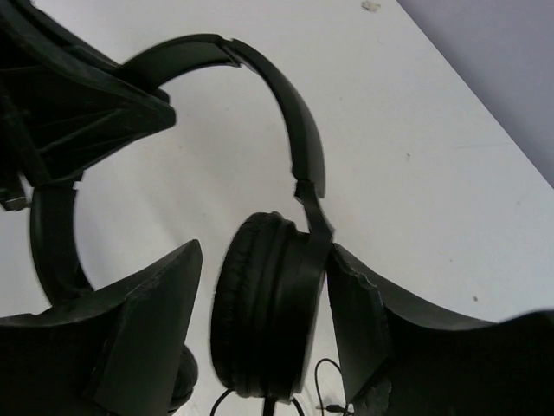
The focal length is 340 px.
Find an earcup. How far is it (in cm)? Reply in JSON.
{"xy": [251, 246], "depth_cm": 12.2}
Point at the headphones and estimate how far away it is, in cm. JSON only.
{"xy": [270, 283], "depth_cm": 11.6}
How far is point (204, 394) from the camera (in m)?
0.36
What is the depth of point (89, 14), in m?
0.47
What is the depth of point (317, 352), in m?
0.39
